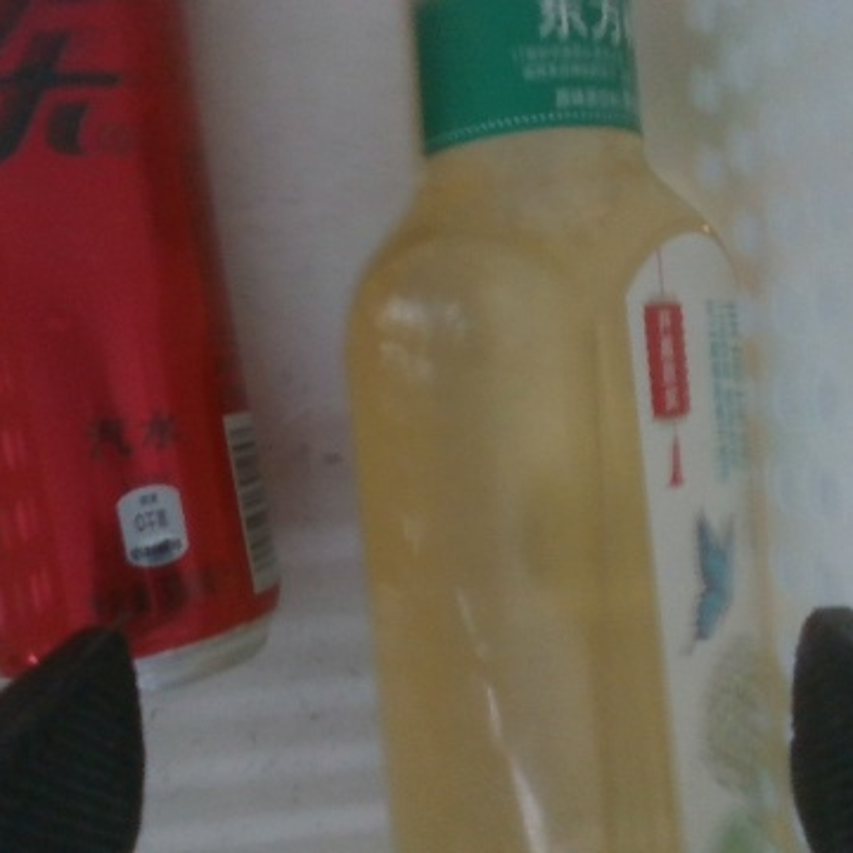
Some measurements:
* **distance, fingertips to the yellow tea bottle near [546, 475]:** 4.9 centimetres.
* **Camera frame vertical offset sign from the tool axis for the red can near [74, 332]:** Up.
* **end effector approach offset of the red can near [74, 332]:** 6.6 centimetres.
* **the red can near [74, 332] horizontal side vs hand:** Left.
